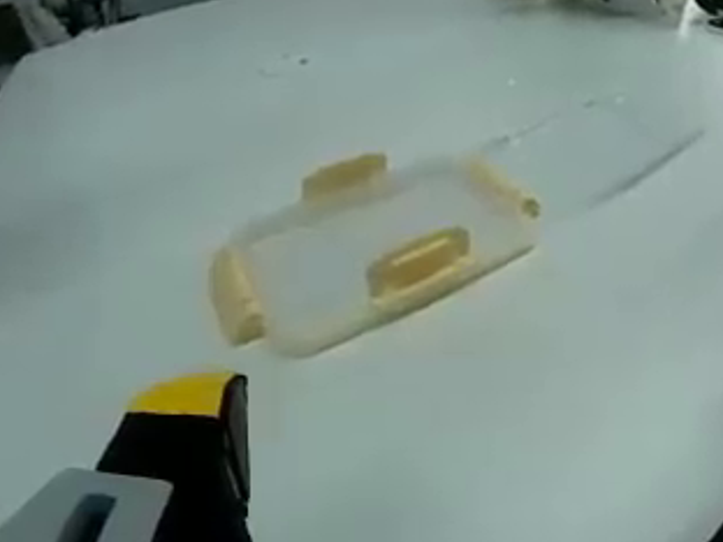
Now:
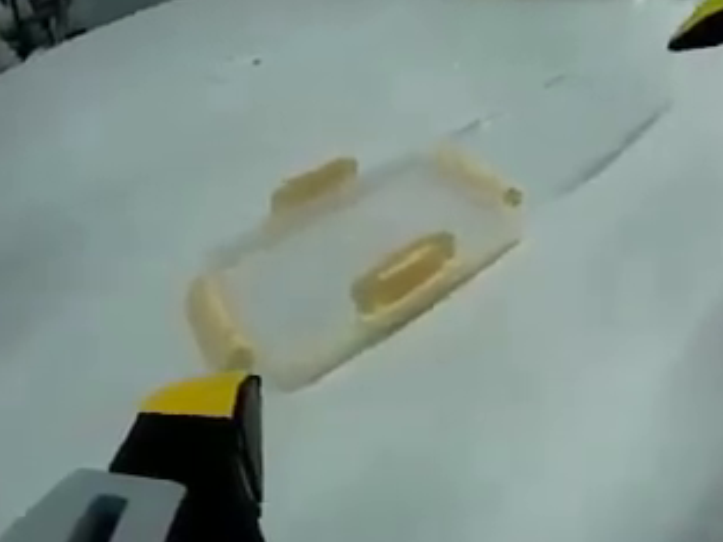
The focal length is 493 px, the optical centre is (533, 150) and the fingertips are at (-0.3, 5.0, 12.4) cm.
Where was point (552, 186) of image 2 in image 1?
[574, 201]
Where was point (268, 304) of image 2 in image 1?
[286, 279]
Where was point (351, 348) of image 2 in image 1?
[361, 326]
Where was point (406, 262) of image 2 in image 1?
[420, 252]
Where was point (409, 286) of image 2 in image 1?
[420, 274]
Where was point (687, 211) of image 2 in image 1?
[707, 233]
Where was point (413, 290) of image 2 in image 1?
[425, 280]
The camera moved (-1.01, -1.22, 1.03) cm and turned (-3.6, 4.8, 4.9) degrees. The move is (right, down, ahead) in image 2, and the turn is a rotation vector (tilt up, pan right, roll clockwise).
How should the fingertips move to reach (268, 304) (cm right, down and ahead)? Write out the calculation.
Same point in image 1: (286, 279)
Lens distortion: too large to triangulate
Depth by eye ≈ 22.5 cm
Right of the camera ≈ -14.1 cm
Down from the camera ≈ 8.2 cm
From the fingertips = (right, down, depth) − fingertips = (-14.1, 8.2, 22.5) − (-0.3, 5.0, 12.4) = (-13.8, 3.2, 10.1) cm
Between the fingers? no
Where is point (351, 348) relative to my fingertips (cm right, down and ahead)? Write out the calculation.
Same point in image 1: (361, 326)
Lens distortion: too large to triangulate
Depth by eye ≈ 21.0 cm
Right of the camera ≈ -8.7 cm
Down from the camera ≈ 9.4 cm
From the fingertips = (right, down, depth) − fingertips = (-8.7, 9.4, 21.0) − (-0.3, 5.0, 12.4) = (-8.4, 4.4, 8.6) cm
Between the fingers? no
